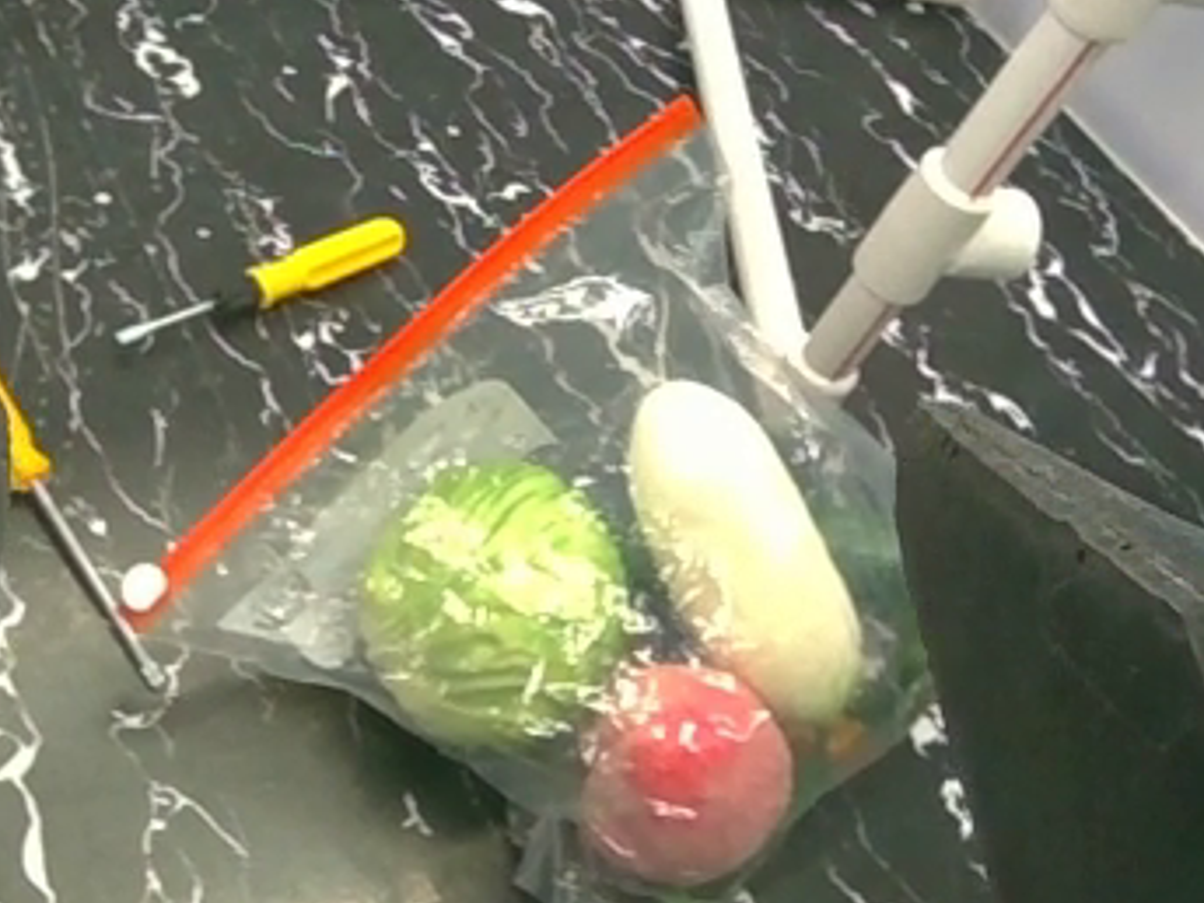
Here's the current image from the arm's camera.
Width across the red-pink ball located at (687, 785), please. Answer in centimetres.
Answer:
About 7.0cm.
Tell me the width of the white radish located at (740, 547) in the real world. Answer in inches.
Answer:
About 2.2in.
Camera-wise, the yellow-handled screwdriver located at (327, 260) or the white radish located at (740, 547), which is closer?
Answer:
The white radish.
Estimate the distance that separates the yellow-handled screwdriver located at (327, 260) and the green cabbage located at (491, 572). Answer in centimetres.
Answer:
About 21.3cm.
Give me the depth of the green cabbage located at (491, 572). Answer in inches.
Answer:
About 20.3in.
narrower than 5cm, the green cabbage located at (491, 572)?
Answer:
No.
